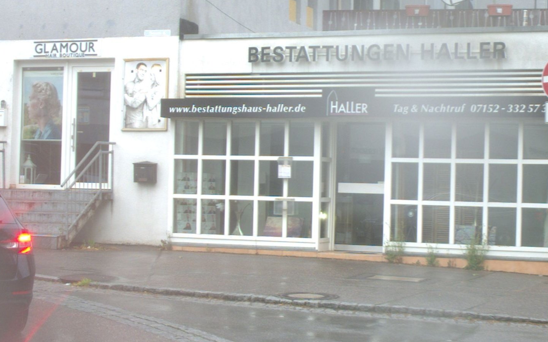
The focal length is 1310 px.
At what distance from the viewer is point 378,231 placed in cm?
2448

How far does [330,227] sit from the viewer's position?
21.2 meters

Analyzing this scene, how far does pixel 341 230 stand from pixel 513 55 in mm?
4035

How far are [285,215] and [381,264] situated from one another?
3.62m

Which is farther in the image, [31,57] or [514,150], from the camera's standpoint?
[31,57]

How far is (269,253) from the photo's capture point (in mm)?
21610

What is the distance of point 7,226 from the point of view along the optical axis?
35.2ft

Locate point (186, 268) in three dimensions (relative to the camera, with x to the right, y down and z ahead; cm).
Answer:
(-124, 139, 1857)

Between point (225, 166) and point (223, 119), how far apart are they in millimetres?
1128

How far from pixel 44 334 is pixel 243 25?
48.5ft

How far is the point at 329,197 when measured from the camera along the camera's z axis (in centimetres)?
2123

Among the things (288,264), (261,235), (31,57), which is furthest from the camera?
(31,57)

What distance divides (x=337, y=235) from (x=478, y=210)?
2.38 meters

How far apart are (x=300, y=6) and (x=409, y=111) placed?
836 centimetres

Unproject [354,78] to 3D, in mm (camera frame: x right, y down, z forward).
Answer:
(1362, -1553, 22206)

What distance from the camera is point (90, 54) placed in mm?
23607

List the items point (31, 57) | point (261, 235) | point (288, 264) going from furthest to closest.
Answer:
point (31, 57), point (261, 235), point (288, 264)

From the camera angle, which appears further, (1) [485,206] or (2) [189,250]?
(2) [189,250]

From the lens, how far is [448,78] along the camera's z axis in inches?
852

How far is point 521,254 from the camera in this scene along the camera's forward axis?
19927mm

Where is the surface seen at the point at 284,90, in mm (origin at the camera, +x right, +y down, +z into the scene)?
(173, -1389, 22703)

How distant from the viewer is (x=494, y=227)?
66.0ft

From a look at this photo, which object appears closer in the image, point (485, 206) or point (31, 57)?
point (485, 206)
